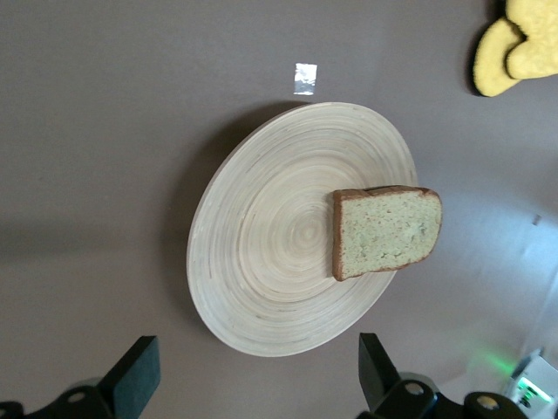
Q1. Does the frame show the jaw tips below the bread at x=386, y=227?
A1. Yes.

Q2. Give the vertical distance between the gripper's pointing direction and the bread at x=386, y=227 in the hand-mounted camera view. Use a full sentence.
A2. Viewed through the wrist-mounted camera, the bread at x=386, y=227 is displaced vertically from the gripper's boresight by 23 mm up.

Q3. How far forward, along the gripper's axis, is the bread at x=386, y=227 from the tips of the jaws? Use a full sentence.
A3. Ignoring sideways offset, the bread at x=386, y=227 is ahead of the fingertips along the gripper's pointing direction by 255 mm.

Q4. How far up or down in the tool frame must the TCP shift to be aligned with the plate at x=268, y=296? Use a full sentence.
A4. In gripper coordinates, the vertical correction needed to align with the plate at x=268, y=296 is 56 mm down.

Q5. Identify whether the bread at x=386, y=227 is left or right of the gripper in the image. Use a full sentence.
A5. To line up with the bread at x=386, y=227, the gripper must shift right.

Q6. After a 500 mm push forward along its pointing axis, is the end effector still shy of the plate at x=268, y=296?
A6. No

